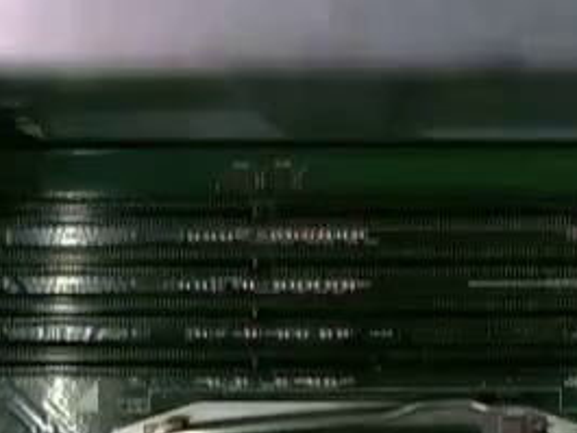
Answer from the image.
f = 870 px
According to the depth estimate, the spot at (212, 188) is 181 mm from the camera.
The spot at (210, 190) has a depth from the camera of 181 mm.
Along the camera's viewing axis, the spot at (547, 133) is 171 mm out.
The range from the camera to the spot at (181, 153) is 181 mm.
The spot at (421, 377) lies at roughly 176 mm from the camera.
